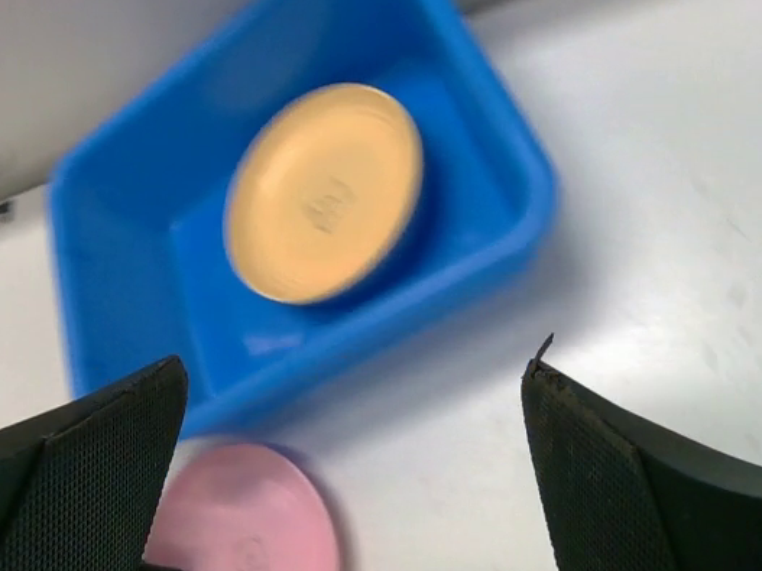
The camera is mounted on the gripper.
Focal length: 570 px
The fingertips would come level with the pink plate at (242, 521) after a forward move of 8.6 cm.
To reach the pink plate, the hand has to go left.
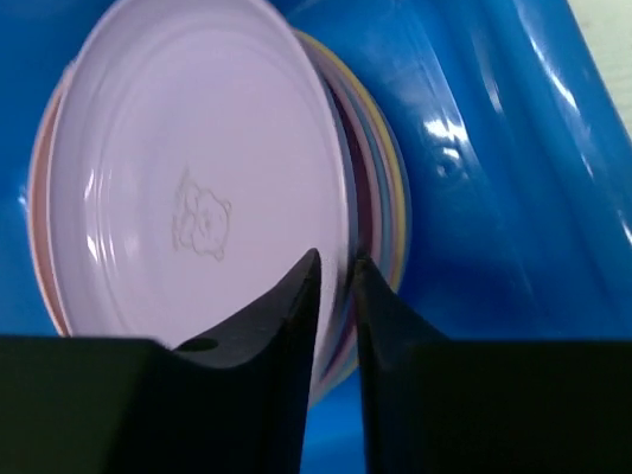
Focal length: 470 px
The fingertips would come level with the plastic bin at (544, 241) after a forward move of 4.0 cm.
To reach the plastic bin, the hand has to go right.
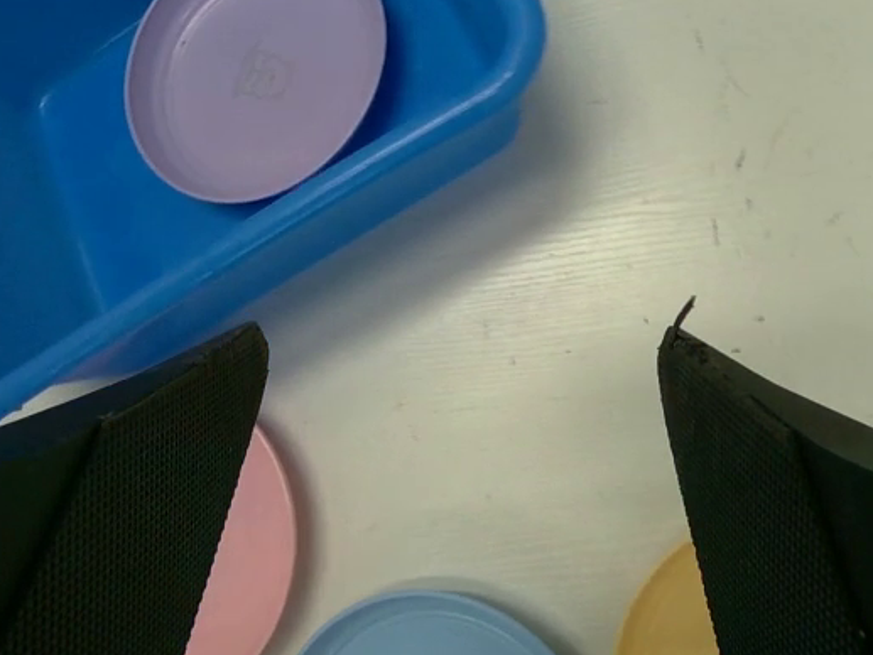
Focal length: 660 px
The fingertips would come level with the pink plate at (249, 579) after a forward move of 2.7 cm.
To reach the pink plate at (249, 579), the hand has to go left.
